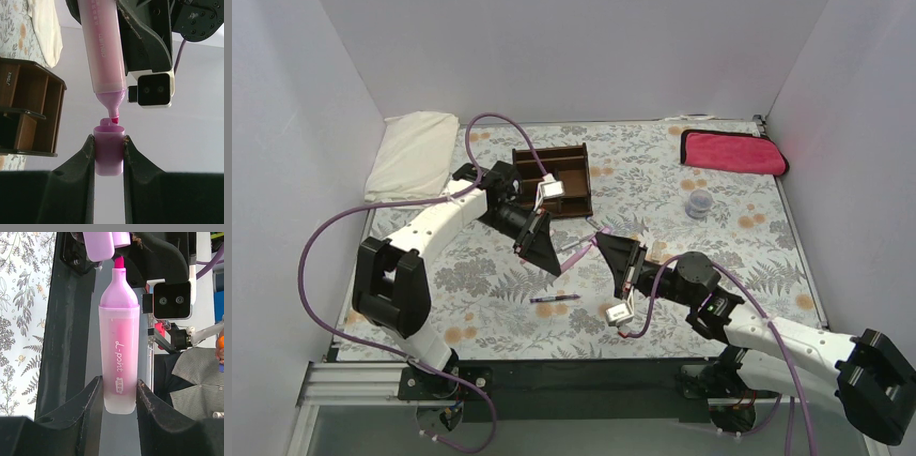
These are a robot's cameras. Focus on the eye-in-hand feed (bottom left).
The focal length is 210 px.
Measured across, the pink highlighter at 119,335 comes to 2.3 centimetres.
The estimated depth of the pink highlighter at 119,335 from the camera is 11.9 centimetres.
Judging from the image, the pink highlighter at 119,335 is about 10.2 centimetres long.
